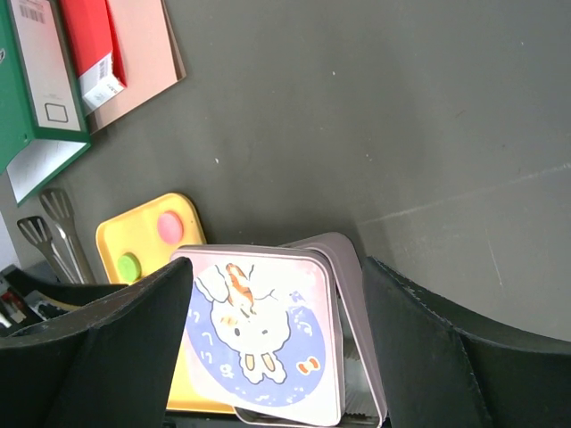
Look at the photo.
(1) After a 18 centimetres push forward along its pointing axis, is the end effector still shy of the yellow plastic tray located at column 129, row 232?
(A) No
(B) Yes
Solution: B
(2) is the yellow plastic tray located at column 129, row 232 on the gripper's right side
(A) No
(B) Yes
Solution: A
